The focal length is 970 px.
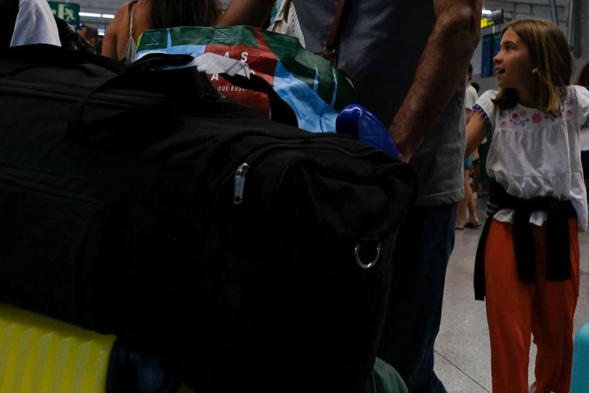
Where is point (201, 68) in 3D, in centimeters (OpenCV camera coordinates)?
(-14, -19, 145)

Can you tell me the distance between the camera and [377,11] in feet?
6.17

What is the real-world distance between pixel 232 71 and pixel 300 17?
61 centimetres

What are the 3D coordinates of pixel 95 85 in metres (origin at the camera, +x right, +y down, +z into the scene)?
(-0.26, -0.14, 1.28)

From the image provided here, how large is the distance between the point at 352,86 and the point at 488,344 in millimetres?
3355

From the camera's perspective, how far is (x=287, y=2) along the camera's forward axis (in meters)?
2.82

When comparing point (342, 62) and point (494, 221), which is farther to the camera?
point (494, 221)

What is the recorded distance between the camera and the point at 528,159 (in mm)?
3107

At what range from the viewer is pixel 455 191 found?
1.97 meters

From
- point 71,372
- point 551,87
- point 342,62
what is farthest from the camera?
point 551,87

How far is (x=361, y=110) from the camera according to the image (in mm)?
1437

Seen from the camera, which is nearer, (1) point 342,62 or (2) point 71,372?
(2) point 71,372

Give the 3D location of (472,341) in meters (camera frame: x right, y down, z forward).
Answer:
(0.90, 0.73, 4.81)

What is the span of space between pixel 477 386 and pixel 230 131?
3067mm

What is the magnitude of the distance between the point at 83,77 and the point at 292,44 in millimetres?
345

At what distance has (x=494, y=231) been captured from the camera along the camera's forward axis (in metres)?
3.08

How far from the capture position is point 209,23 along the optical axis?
323 cm

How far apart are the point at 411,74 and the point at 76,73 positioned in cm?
76

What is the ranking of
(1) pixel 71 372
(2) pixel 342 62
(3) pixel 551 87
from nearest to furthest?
(1) pixel 71 372 < (2) pixel 342 62 < (3) pixel 551 87

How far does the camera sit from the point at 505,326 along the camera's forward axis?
9.74ft

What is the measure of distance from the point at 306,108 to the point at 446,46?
0.37m

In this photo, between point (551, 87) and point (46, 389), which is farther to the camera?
point (551, 87)

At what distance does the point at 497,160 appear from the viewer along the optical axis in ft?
10.3
